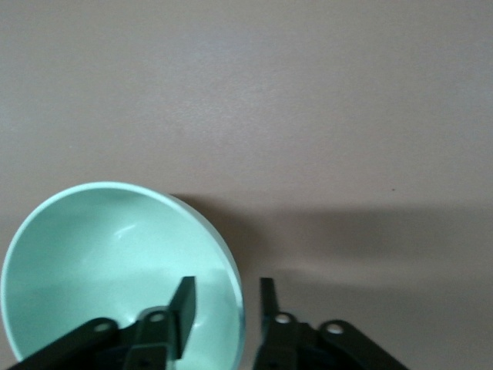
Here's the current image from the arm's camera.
left shift needed to align gripper with the green bowl located at <106, 250>? (yes/no)
Yes.
In the gripper frame, where vertically is the green bowl located at <106, 250> compared with the gripper's line of pointing?
14 millimetres up.
What distance along the pointing axis separates the jaws from the green bowl located at <106, 250>?
35 millimetres.
